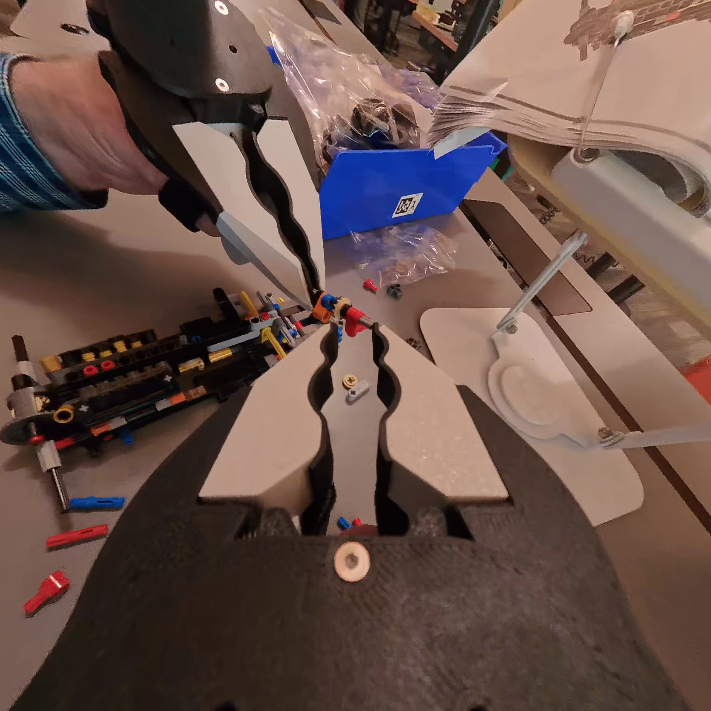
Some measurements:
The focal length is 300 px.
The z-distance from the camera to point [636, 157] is one hundred fifty-seven millimetres.
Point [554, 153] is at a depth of one hundred eighty-nine millimetres.
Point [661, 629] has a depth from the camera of two hundred thirteen millimetres.
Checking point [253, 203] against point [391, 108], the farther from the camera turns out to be point [391, 108].
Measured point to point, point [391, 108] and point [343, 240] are one hundred thirty-four millimetres apart.
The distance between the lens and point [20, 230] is two hundred forty-one millimetres.
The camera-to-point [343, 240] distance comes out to three hundred fifty-four millimetres.
